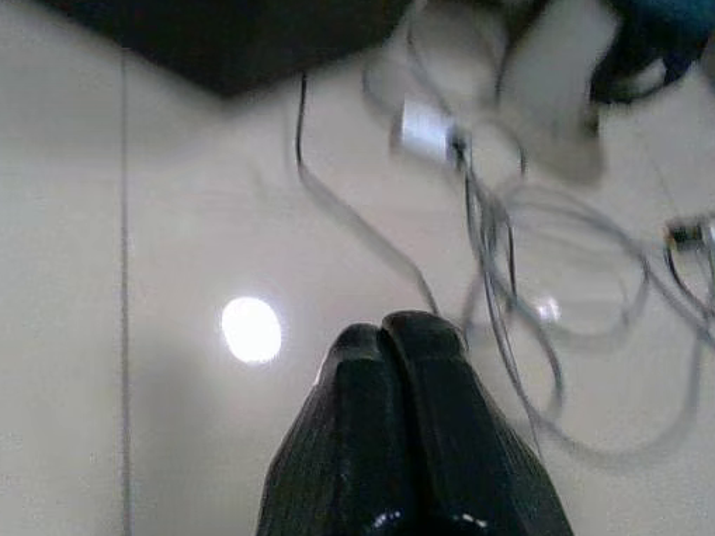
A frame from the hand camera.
Q: Report the depth value at pixel (332, 141).
A: 92.2 centimeters.
Q: Given pixel (27, 340) and pixel (433, 240), return the one farther from the camera.
A: Pixel (433, 240).
Q: What's nearer the camera in this picture, pixel (520, 110) or pixel (592, 417)?
A: Pixel (592, 417).
Q: Camera distance of pixel (634, 396)?
A: 94.5 centimeters.
Q: What's the depth to pixel (561, 279)?
A: 99.4 centimeters.
